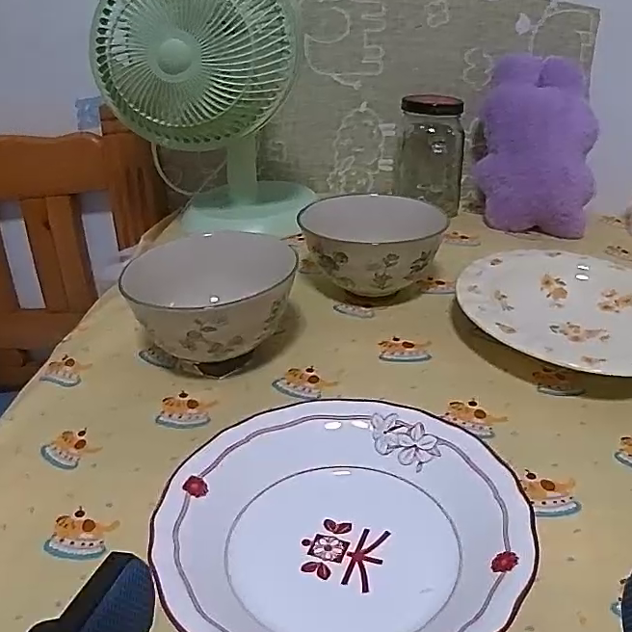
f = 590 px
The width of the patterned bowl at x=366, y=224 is 10.4 centimetres.
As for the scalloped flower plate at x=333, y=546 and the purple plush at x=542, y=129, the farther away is the purple plush.
